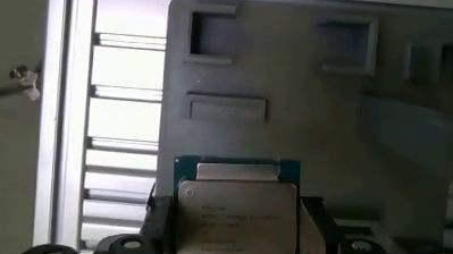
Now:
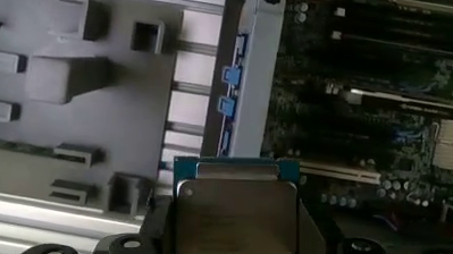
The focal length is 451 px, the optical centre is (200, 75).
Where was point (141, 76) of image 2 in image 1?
hidden
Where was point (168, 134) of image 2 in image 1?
[452, 186]
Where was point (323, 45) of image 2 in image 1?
out of view
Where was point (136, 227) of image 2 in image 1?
out of view
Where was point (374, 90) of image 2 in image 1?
out of view
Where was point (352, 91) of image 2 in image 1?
out of view
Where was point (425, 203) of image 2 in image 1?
out of view
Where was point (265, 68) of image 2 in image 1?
out of view
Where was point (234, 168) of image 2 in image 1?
moved
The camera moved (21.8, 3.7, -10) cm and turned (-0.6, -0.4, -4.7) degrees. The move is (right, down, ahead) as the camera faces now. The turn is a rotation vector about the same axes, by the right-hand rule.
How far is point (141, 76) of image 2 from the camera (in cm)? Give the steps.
Same point in image 1: hidden, so can't triangulate
Depth by eye: about 43.0 cm
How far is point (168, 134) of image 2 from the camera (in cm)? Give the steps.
Same point in image 1: (452, 186)
Lens distortion: small
Without the rotation = (452, 186) rotated by (0.6, 0.4, 4.7) degrees = (446, 202)
Disparity in x = 446 - 168 = 278 px
Pixels from centre = 446 - 200 = 246 px
Depth = (focal length * move right - pixels from centre * move ahead) / disparity = (451 * 21.8 - 246 * (-10)) / 278 = (9831.8 - (-2460)) / 278 = 12291.8 / 278 = 44.2 cm
